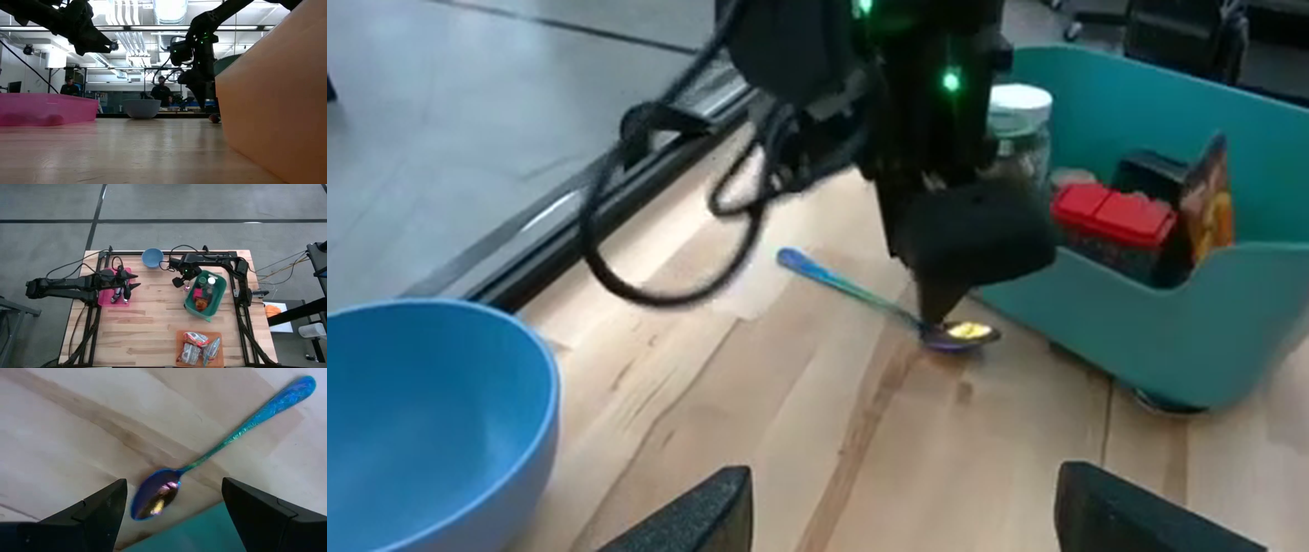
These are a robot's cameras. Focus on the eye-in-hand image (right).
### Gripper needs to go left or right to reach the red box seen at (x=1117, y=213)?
right

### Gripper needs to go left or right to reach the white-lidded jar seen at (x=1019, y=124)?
right

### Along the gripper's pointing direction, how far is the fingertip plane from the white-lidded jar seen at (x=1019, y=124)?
38.3 centimetres

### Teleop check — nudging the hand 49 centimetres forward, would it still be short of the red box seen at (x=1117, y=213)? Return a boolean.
false

